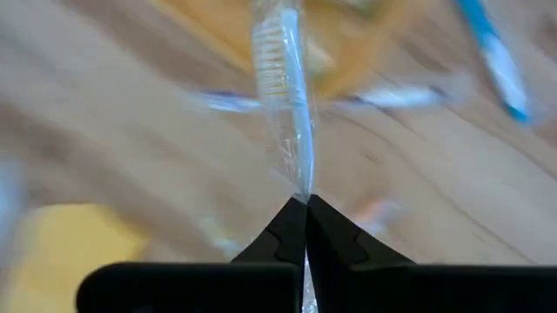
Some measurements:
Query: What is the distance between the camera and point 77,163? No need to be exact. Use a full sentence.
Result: The estimated depth of point 77,163 from the camera is 25 centimeters.
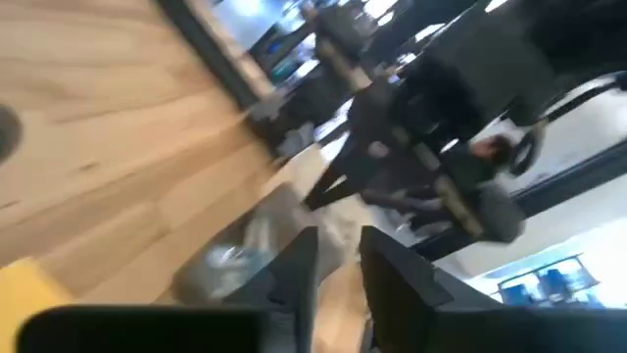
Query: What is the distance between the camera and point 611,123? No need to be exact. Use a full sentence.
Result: The estimated depth of point 611,123 from the camera is 371 centimeters.
